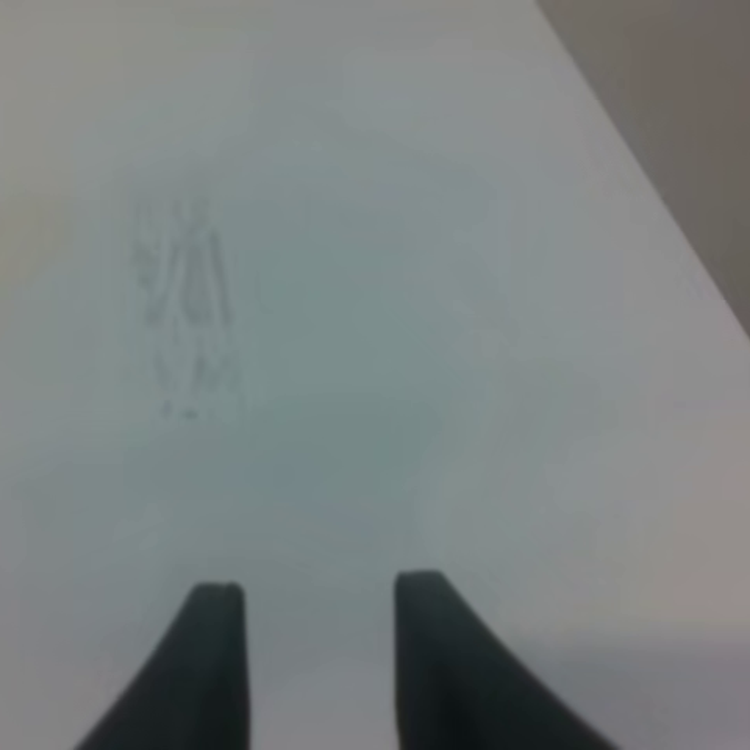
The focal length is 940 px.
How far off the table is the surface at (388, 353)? 0 mm
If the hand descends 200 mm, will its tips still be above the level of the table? Yep
